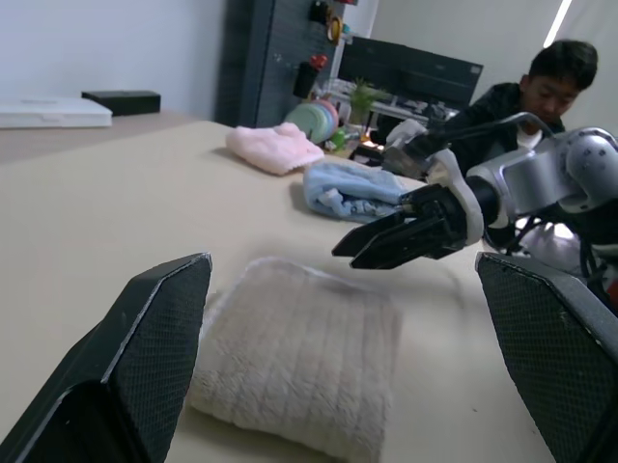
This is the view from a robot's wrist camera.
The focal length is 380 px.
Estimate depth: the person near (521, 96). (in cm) 115.5
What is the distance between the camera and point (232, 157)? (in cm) 64.2
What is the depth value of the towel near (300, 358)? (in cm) 20.6
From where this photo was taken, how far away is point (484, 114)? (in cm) 120.6
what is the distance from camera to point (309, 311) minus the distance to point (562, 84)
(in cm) -79.7
